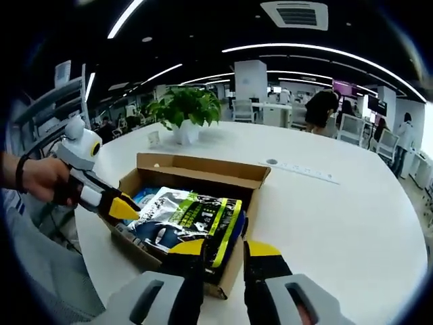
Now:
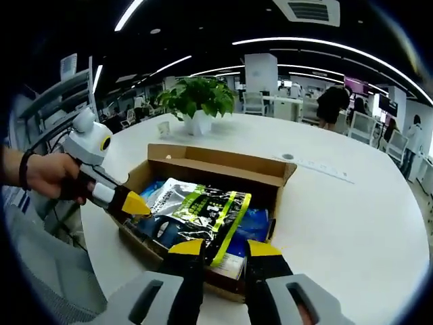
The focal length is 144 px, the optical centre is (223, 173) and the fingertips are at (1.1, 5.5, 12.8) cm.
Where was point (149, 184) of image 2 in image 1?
[138, 191]
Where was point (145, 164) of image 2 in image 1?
[135, 172]
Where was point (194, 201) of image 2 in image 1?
[188, 208]
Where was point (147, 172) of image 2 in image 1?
[136, 180]
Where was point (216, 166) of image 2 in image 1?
[202, 173]
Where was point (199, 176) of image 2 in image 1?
[185, 183]
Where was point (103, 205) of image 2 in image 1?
[92, 209]
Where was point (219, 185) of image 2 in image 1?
[205, 191]
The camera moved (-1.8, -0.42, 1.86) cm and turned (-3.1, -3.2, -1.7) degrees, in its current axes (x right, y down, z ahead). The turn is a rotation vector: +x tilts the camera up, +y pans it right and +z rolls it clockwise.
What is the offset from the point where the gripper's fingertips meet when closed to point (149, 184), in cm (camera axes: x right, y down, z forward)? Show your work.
In image 1: (138, 191)
Lens distortion: too large to triangulate
Depth by eye ≈ 31.4 cm
Right of the camera ≈ -17.9 cm
Down from the camera ≈ 2.6 cm
From the fingertips = (right, down, depth) - fingertips = (-17.9, 2.6, 31.4) - (1.1, 5.5, 12.8) = (-19.0, -2.9, 18.6) cm
Between the fingers? no
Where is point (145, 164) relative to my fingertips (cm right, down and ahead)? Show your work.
In image 1: (135, 172)
Lens distortion: too large to triangulate
Depth by eye ≈ 29.6 cm
Right of the camera ≈ -17.8 cm
Down from the camera ≈ -2.2 cm
From the fingertips = (right, down, depth) - fingertips = (-17.8, -2.2, 29.6) - (1.1, 5.5, 12.8) = (-18.9, -7.7, 16.8) cm
Between the fingers? no
